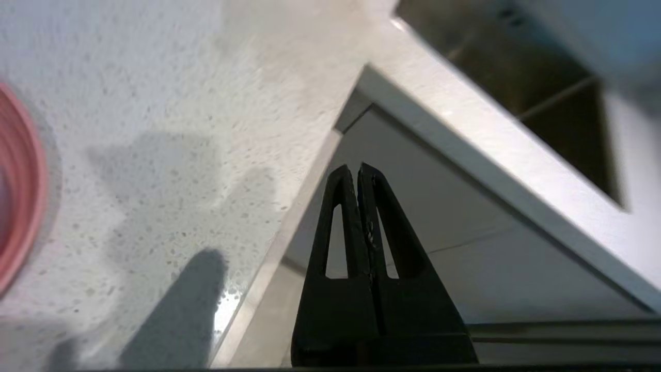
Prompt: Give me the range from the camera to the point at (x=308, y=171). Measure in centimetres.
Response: 25.1 centimetres.

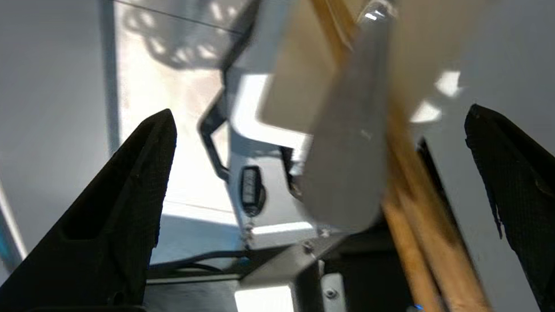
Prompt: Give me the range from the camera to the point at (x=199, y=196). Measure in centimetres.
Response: 120.1 centimetres.

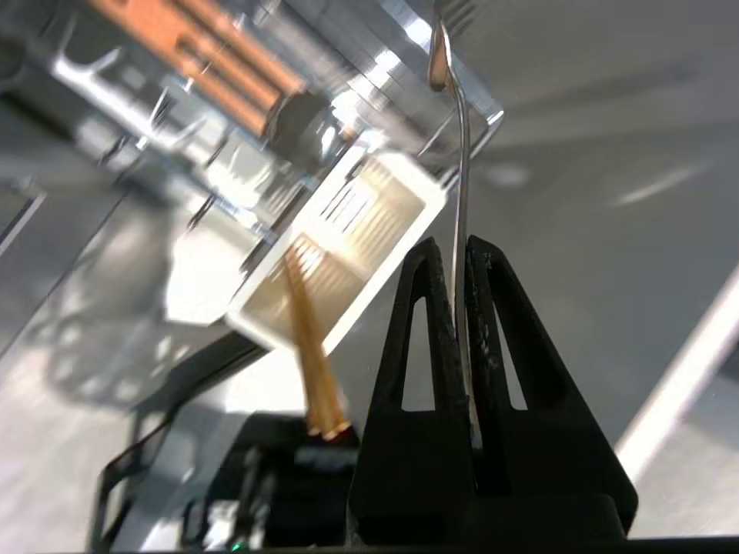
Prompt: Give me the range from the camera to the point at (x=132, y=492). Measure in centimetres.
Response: 79.4 centimetres.

